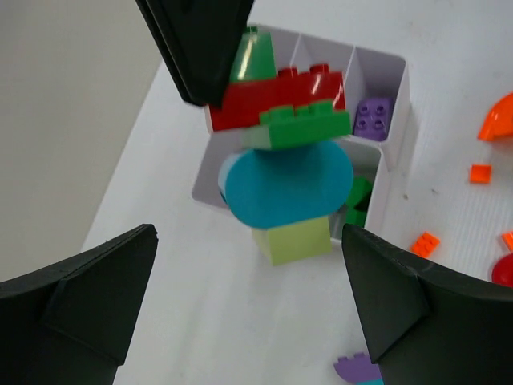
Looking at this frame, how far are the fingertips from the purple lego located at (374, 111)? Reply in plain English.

9.5 inches from the fingertips.

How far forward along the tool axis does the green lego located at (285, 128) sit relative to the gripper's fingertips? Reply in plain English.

Around 0.3 inches to go.

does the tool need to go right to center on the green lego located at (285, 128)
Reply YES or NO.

YES.

